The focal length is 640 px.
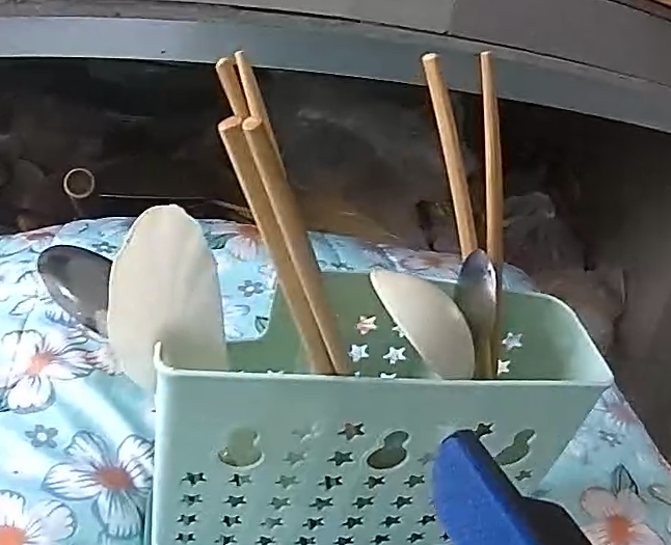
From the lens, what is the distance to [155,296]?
0.751 ft

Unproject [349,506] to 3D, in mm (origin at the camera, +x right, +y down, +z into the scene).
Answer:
(9, 100, 264)

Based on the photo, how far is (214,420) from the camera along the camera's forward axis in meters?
0.214

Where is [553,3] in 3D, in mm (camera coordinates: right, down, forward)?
(174, -198, 436)

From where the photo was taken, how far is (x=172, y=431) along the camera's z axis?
0.707 ft

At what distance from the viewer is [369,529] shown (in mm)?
279

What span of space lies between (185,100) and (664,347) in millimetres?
708

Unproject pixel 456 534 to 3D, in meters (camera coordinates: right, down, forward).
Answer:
(0.024, 0.048, 0.111)

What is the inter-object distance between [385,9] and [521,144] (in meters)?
0.626

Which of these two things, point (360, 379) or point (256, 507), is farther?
point (256, 507)

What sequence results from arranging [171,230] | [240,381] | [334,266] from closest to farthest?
[240,381]
[171,230]
[334,266]

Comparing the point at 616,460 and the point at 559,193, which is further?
the point at 559,193

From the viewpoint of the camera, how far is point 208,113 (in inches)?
34.65

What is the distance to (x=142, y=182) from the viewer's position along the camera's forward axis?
27.61 inches

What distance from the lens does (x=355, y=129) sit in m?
0.592

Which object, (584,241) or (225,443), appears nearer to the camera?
(225,443)

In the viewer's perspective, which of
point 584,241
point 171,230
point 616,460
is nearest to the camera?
point 171,230

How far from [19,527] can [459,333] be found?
8.36 inches

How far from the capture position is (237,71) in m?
0.225

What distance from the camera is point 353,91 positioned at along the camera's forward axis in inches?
24.01

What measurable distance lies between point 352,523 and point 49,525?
0.463 feet

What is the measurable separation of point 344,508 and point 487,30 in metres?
0.344

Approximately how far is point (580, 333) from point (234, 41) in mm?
318
